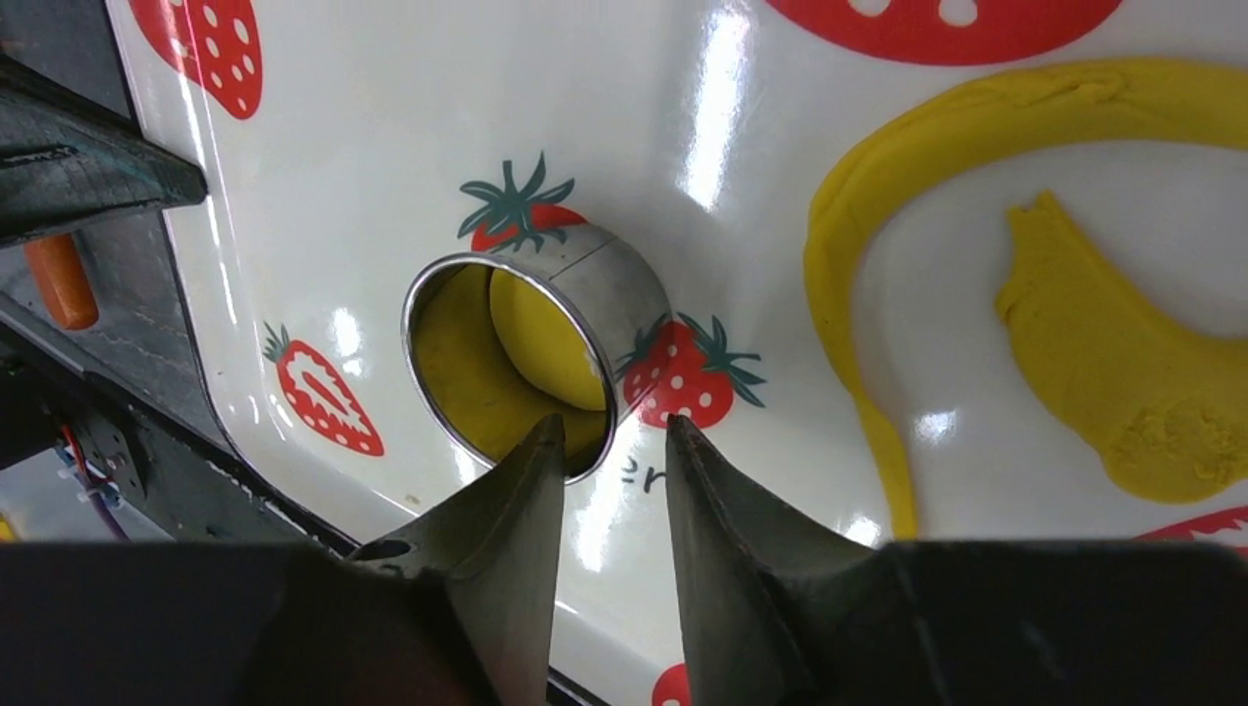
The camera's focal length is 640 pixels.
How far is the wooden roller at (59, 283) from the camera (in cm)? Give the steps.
True size ~ 2.2 cm
Edge pixels: (40, 291), (84, 275)
Apparent size = sqrt((84 - 40)**2 + (291 - 275)**2) = 47 px
Distance from the camera = focal length * true size / apparent size = 640 * 2.2 / 47 = 30.0 cm
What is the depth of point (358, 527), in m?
0.280
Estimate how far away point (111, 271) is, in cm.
31.5
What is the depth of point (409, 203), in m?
0.186
